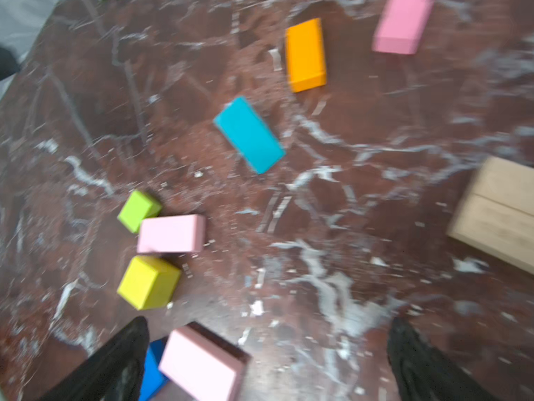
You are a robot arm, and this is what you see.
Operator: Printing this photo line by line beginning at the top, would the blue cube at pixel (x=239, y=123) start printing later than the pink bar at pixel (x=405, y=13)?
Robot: yes
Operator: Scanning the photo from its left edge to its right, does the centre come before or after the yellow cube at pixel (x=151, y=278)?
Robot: after
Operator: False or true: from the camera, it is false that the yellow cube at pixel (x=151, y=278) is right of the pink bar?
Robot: true
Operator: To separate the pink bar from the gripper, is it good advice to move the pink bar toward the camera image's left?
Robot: no
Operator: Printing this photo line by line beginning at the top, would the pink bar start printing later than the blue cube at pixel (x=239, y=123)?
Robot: no
